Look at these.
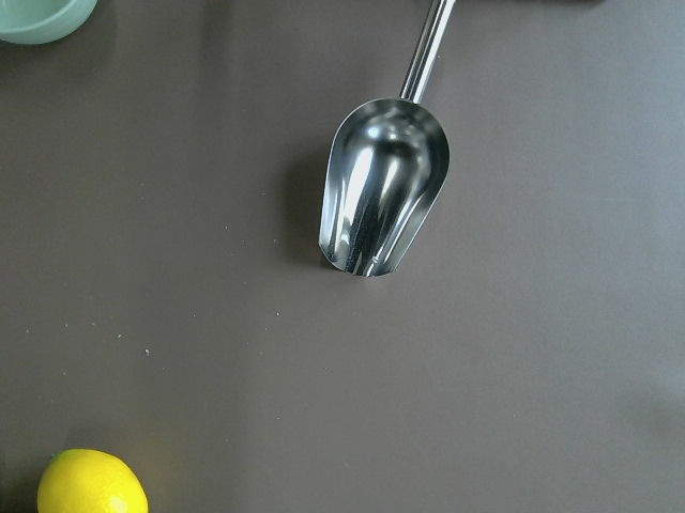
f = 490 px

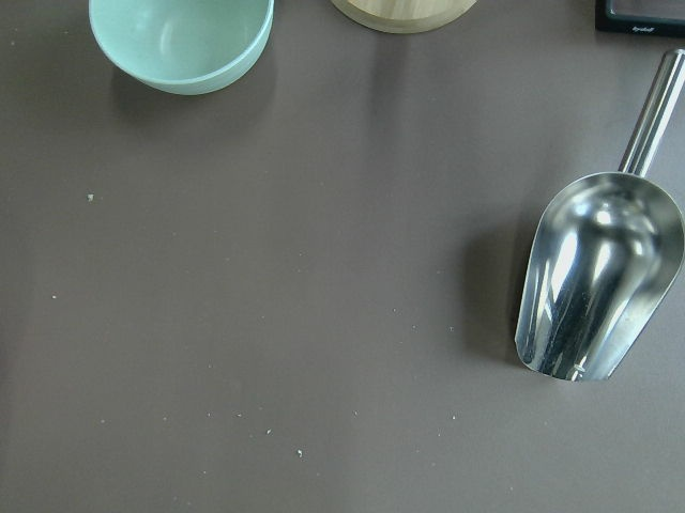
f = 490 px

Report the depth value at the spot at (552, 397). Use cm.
35cm.

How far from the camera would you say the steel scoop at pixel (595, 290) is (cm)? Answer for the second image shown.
34cm.

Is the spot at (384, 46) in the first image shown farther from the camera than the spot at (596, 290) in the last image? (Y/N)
Y.

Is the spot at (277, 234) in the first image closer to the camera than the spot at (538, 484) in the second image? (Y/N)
N.

